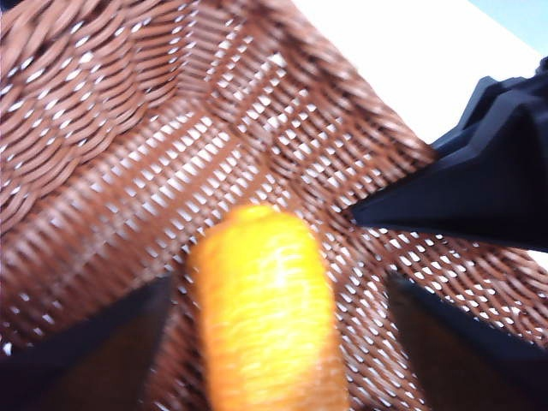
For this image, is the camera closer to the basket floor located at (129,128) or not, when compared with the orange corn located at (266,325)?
no
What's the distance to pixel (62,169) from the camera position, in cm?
18.1 cm
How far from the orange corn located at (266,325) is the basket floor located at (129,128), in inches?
4.6 in
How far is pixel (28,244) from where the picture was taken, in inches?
6.7 in
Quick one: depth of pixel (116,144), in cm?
19.4 cm
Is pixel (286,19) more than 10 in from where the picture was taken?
no
